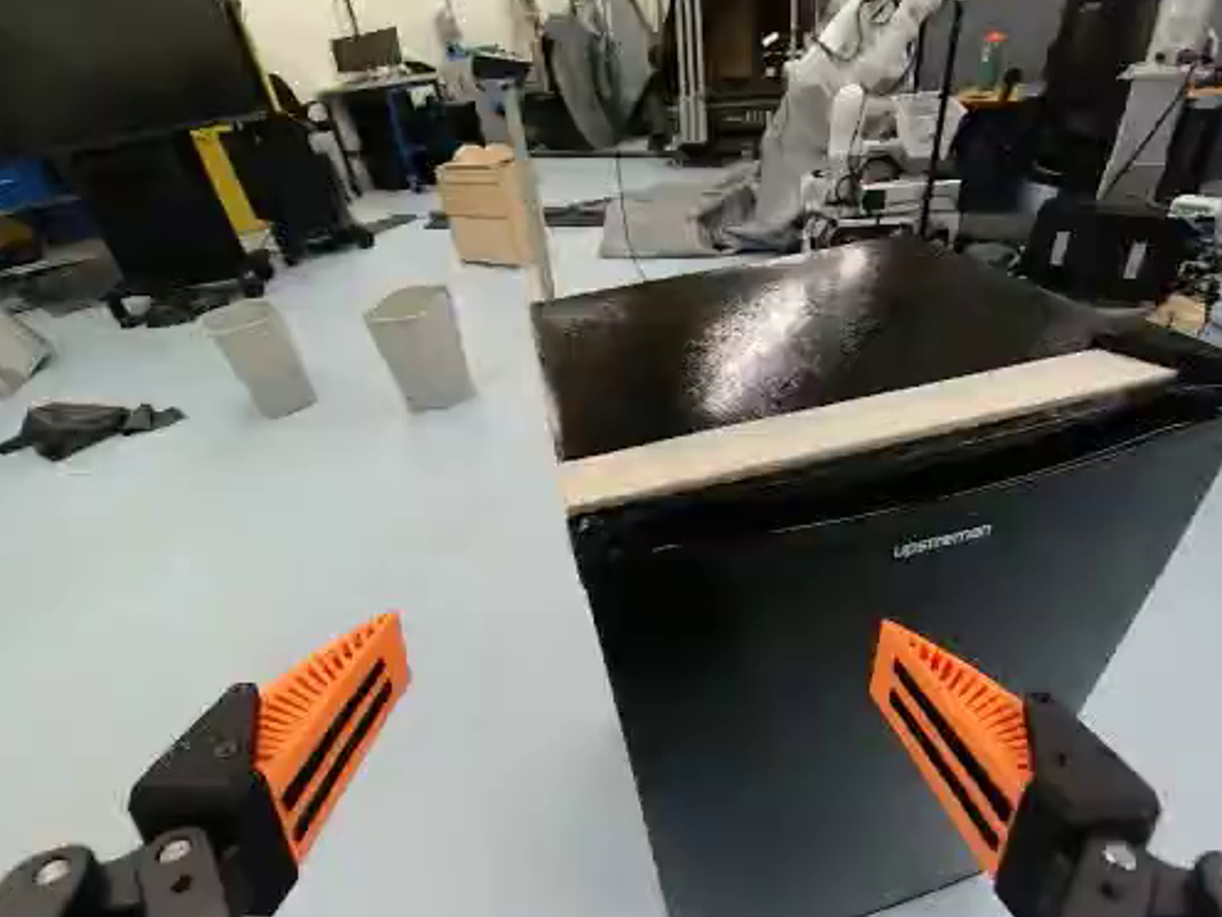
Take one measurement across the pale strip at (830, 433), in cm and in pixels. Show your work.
Physical size ≈ 42.4 cm
Opposite edges: (563, 490), (1153, 365)
Apparent size = sqrt((1153 - 563)^2 + (490 - 365)^2) = 603 px
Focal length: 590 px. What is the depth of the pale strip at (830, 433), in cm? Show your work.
Distance = focal length * physical size / apparent size = 590 * 42.4 / 603 = 41.5 cm
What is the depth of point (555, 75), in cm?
657.0
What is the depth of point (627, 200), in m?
4.51
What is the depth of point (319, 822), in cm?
13.2
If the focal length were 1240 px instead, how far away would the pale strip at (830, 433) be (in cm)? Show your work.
Distance = focal length * physical size / apparent size = 1240 * 42.4 / 603 = 87.2 cm
